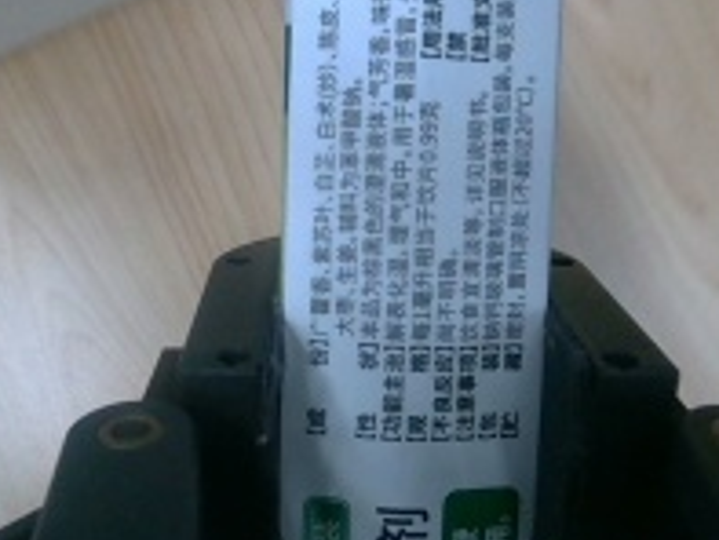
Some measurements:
Of the spot at pixel [589, 403] and the spot at pixel [563, 184], the camera is closer to the spot at pixel [589, 403].
Going straight from the carton near [425, 162] to the spot at pixel [399, 60] covers 1.1 centimetres.
Along the camera's viewing axis, the carton near [425, 162] is 8.5 centimetres out.
In camera coordinates, the spot at pixel [465, 352] has a depth of 8.7 centimetres.
Out of the spot at pixel [684, 1] and the spot at pixel [399, 60], closest to the camera is the spot at pixel [399, 60].
The range from the camera to the spot at pixel [563, 290] is 9.4 centimetres.
From the viewpoint of this photo, the spot at pixel [151, 151] is 26.3 centimetres away.
